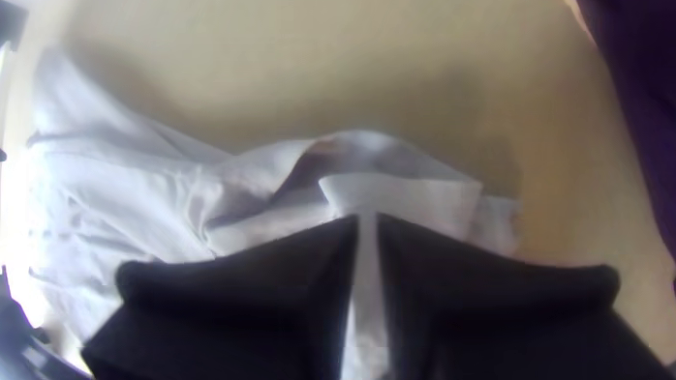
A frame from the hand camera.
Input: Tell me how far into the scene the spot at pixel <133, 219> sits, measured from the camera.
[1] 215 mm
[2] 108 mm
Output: [1]
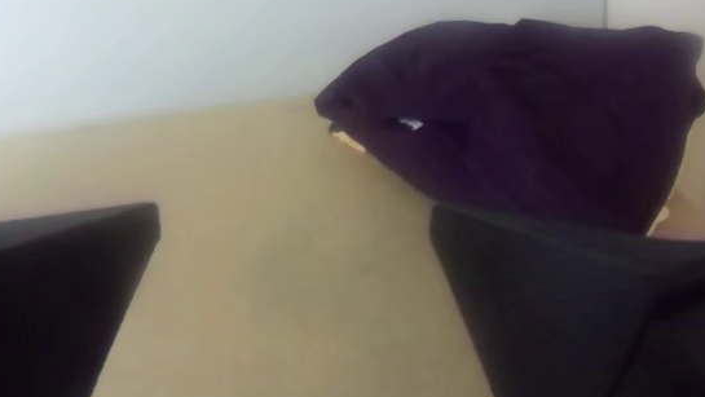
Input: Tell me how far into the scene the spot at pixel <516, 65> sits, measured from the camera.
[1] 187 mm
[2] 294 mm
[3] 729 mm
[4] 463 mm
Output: [2]
